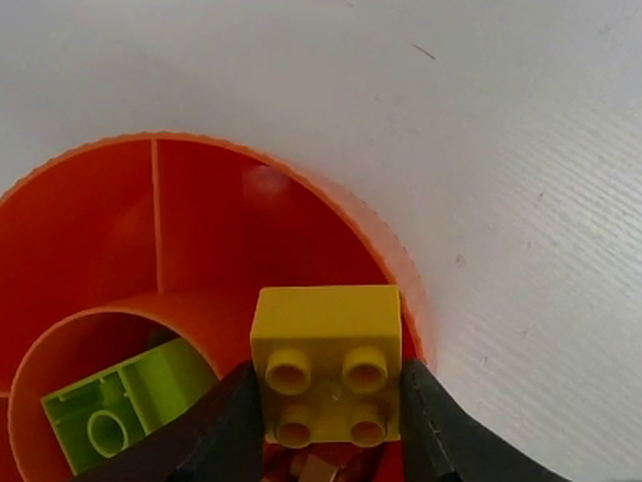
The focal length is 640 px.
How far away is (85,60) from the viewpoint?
280mm

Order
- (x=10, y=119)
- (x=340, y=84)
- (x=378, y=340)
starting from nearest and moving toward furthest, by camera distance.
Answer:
(x=378, y=340)
(x=340, y=84)
(x=10, y=119)

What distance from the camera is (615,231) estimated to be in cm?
23.8

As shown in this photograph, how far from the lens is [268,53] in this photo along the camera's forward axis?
0.26m

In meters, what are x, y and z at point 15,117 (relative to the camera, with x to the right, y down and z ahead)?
(-0.134, -0.054, 0.289)

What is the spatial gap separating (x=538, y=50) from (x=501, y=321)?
0.10 m

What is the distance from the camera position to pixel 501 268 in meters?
0.25

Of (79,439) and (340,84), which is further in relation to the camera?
(340,84)

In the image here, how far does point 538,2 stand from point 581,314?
12.0 cm

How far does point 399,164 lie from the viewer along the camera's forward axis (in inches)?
10.00

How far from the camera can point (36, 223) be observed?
20.3cm

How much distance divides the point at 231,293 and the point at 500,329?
0.398ft

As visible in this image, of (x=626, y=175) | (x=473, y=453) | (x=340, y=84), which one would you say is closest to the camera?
(x=473, y=453)

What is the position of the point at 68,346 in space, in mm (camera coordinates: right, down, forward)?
(-65, 27, 165)

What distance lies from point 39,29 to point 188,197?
15.2 centimetres

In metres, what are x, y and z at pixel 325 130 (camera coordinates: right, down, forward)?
(0.002, -0.044, 0.259)

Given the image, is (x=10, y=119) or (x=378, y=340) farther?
(x=10, y=119)

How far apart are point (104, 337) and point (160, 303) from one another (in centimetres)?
2.4

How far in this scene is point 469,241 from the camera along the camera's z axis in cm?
25.0

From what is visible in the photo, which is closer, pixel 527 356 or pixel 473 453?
pixel 473 453

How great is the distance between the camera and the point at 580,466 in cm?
24.4

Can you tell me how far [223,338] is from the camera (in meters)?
0.15

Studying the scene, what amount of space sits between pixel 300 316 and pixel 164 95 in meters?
0.17
